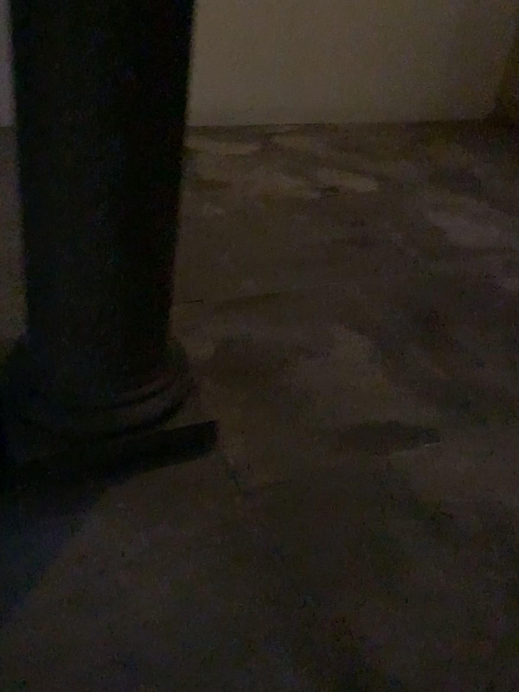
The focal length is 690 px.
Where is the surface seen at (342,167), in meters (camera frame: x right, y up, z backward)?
(0.53, 1.14, -4.37)

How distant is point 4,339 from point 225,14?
2.91m

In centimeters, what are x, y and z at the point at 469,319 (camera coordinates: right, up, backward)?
(89, 11, -296)

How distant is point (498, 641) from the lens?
5.54 ft

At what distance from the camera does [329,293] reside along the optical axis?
299 cm

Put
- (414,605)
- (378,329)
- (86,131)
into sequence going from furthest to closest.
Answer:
1. (378,329)
2. (414,605)
3. (86,131)

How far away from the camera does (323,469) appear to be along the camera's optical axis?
2096 mm

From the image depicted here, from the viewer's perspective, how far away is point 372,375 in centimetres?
253

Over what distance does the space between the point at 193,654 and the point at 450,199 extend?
3.30 m

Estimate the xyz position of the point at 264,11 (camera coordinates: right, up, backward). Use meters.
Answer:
(0.04, 2.19, -4.40)

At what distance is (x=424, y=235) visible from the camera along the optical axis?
12.0ft

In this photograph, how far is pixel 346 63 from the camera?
4847 millimetres

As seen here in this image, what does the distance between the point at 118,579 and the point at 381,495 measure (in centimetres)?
79

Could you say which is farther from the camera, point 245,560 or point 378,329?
point 378,329

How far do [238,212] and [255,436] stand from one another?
5.63ft

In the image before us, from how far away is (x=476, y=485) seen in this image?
6.99 ft

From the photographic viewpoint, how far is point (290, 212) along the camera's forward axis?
365 centimetres

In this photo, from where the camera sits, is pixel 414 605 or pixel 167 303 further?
pixel 167 303

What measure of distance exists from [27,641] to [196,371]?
1.07m

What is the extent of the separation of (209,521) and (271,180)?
2579 millimetres

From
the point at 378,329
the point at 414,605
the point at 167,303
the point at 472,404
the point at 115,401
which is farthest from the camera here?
the point at 378,329

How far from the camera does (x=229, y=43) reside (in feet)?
14.4

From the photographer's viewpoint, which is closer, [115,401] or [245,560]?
[245,560]
